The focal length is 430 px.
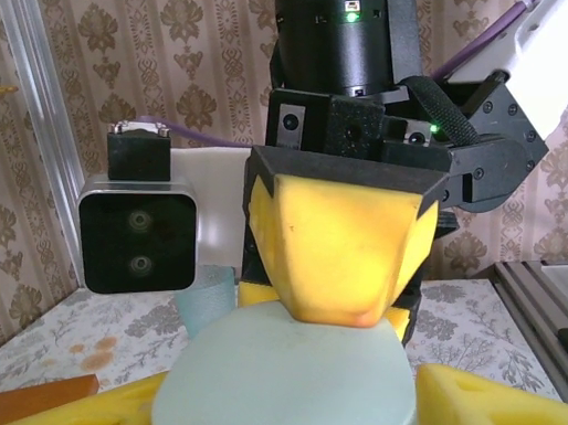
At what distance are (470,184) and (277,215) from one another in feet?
0.500

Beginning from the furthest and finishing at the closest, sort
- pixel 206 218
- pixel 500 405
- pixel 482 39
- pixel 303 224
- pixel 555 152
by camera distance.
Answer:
pixel 555 152
pixel 482 39
pixel 206 218
pixel 303 224
pixel 500 405

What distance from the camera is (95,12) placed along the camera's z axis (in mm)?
697

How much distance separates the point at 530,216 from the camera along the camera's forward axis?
26.24 inches

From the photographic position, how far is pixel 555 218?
661 millimetres

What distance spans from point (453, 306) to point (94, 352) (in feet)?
1.619

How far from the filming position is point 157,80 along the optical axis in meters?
0.710

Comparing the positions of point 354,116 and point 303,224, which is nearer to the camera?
point 303,224

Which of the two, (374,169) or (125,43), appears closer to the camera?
(374,169)

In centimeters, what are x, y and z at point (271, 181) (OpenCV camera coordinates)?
(-0.3, -0.7, 10.3)

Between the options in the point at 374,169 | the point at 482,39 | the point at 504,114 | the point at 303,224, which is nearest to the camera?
the point at 303,224

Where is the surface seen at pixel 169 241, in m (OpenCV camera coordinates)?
(-0.042, 0.011, 0.161)

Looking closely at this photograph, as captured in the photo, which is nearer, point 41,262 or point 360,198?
point 360,198

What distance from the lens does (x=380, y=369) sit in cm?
6.5

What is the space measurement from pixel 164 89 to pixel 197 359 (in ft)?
2.314

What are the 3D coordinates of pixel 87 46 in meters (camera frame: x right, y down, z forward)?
(-0.318, -0.269, 0.715)

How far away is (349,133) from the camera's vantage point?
0.491 ft

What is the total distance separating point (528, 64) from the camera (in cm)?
23.8

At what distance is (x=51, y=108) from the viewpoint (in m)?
0.739

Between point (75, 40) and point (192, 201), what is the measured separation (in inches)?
27.26

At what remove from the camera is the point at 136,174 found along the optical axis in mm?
162

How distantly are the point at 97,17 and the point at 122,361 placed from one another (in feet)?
1.737

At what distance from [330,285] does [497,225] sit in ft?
2.246
